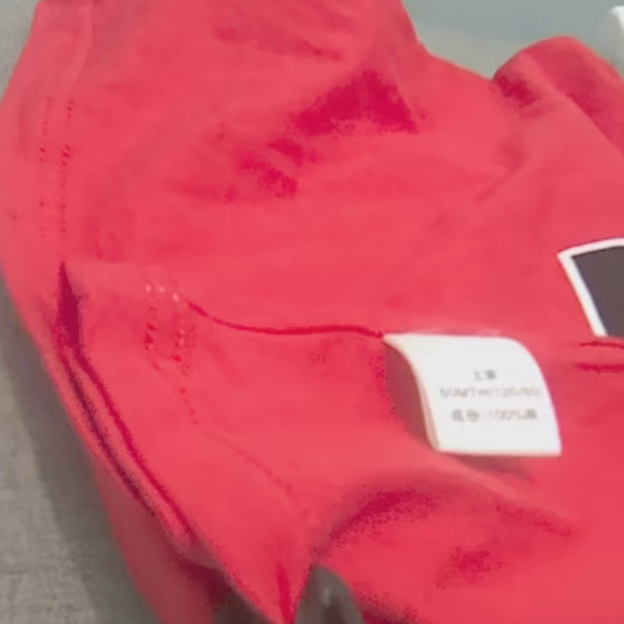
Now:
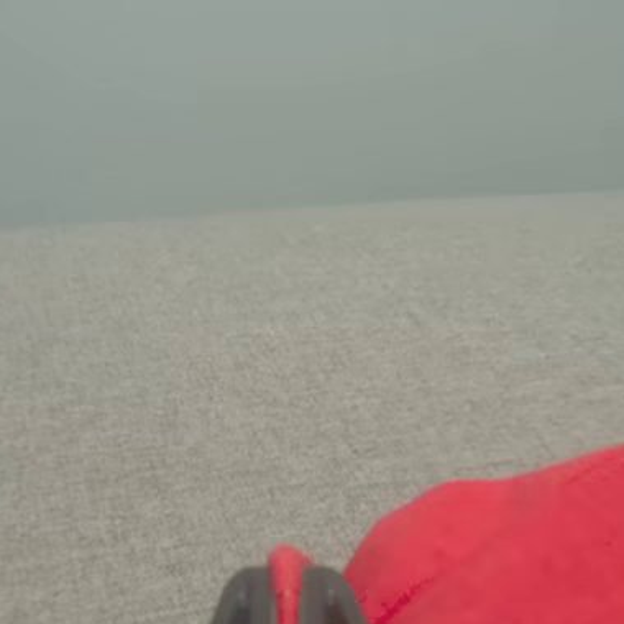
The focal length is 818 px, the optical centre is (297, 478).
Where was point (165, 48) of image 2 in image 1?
out of view
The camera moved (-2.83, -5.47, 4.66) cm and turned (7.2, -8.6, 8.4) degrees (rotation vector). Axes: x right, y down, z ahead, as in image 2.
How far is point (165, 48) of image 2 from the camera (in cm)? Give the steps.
Match in image 1: out of view, so can't triangulate
Depth ≈ 49.4 cm
